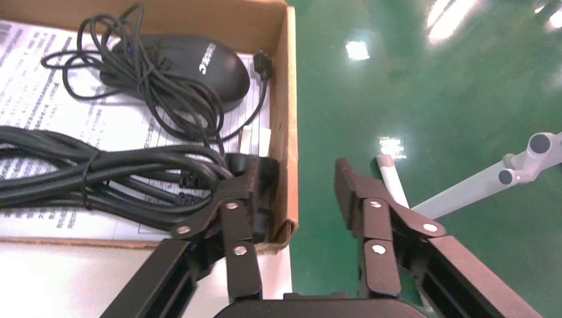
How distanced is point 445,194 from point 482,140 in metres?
0.566

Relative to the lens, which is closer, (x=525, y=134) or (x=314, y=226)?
(x=314, y=226)

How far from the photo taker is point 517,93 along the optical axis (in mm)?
1287

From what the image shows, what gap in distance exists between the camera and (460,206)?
692 mm

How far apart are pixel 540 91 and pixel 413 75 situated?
0.702 metres

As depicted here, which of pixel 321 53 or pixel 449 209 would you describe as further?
pixel 321 53

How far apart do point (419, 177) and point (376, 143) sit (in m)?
0.184

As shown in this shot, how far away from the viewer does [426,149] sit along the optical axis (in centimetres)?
103.0

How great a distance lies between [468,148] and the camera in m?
1.082

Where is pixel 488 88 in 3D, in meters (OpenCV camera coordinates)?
(0.895, -0.322, 1.248)

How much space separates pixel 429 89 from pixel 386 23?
35.6 centimetres

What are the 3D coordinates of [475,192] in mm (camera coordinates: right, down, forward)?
(421, 66, 627)

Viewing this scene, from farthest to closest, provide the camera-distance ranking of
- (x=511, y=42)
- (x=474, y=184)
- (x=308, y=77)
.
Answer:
(x=511, y=42) → (x=308, y=77) → (x=474, y=184)

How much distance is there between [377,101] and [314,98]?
0.246 m

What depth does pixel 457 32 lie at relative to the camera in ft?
4.458

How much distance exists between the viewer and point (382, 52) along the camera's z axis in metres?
1.178

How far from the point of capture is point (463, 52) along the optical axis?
1.305 meters

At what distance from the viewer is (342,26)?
1185mm

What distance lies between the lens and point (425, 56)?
1.230 m

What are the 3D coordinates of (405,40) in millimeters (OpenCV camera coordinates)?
(532, -526, 1242)

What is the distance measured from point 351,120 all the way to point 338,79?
0.575 ft

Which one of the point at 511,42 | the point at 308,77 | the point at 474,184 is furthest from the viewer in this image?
the point at 511,42

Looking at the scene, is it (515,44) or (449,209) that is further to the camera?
(515,44)
